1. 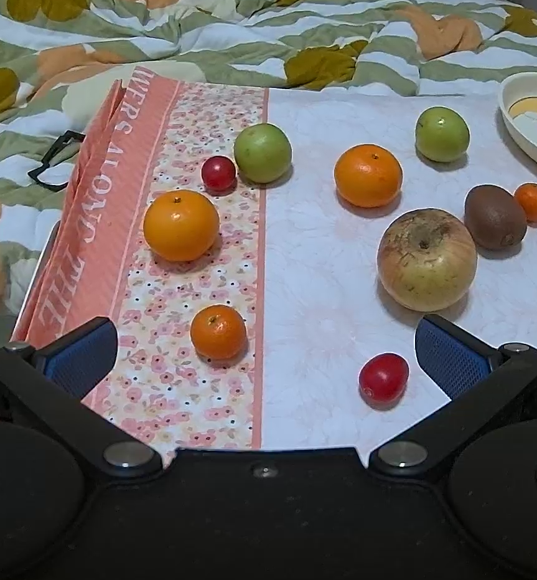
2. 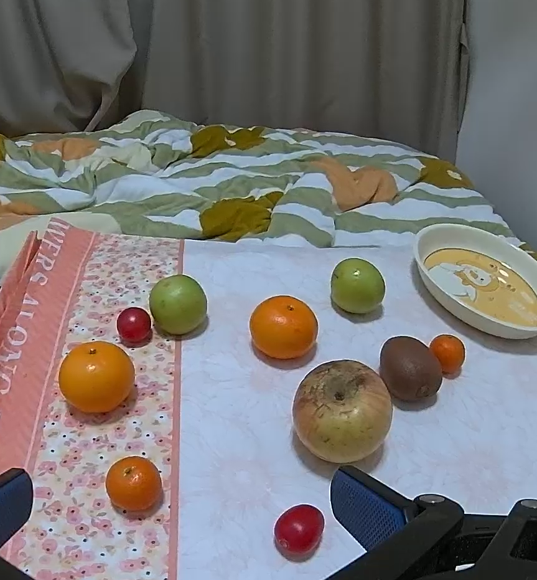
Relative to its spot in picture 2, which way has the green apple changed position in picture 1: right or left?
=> Right
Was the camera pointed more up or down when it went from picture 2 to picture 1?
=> Down
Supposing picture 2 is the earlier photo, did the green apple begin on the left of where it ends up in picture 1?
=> Yes
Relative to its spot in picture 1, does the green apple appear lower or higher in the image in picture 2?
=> Lower
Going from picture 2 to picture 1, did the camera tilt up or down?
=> Down
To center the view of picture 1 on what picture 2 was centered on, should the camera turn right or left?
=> Right
